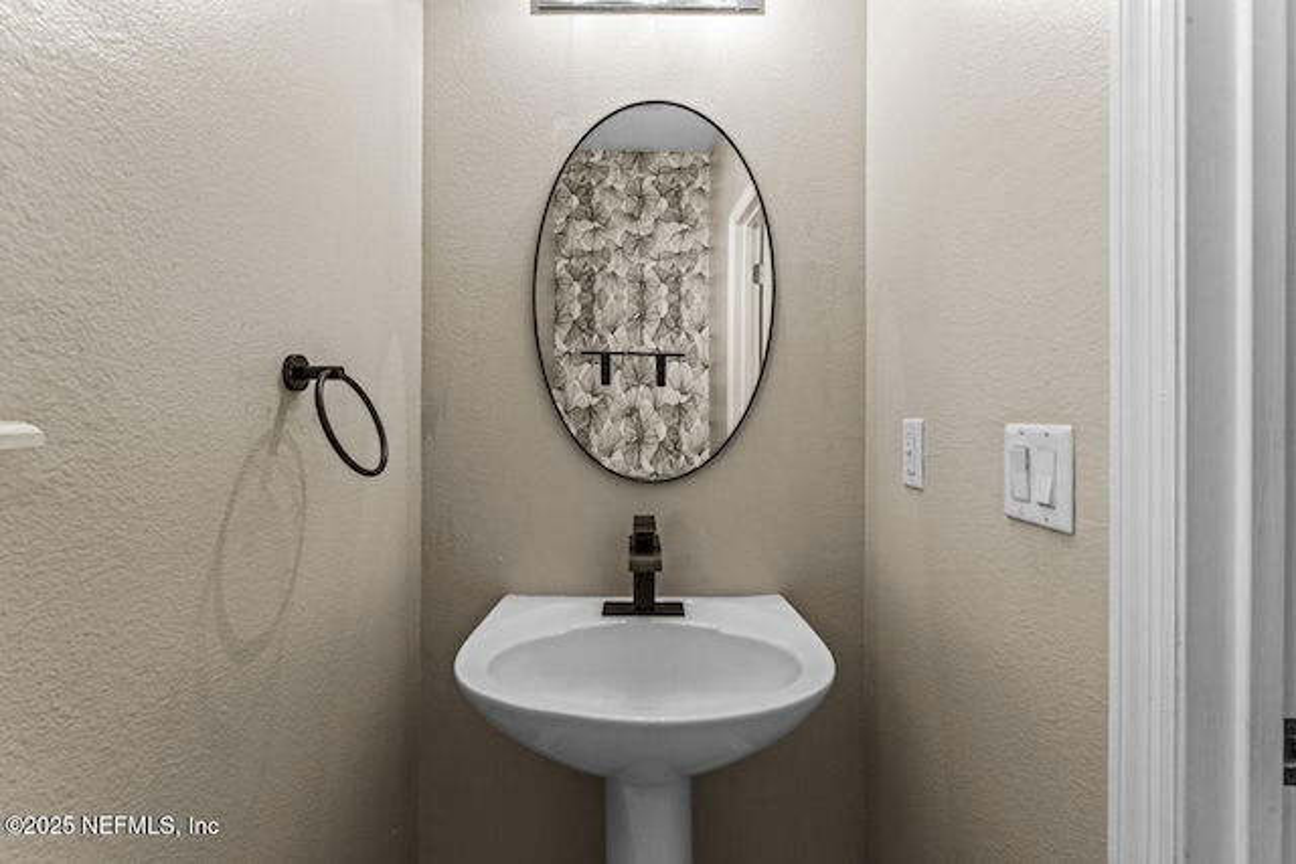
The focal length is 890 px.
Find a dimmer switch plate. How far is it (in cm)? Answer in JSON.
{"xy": [1039, 474], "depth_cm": 102.9}
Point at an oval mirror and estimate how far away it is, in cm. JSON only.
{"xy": [653, 292], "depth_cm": 164.5}
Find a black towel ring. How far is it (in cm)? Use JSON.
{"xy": [320, 377], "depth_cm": 111.0}
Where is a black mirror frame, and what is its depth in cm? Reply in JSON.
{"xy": [535, 294], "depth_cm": 164.1}
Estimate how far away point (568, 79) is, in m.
1.632
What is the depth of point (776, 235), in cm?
164.6
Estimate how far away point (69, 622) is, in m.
0.777
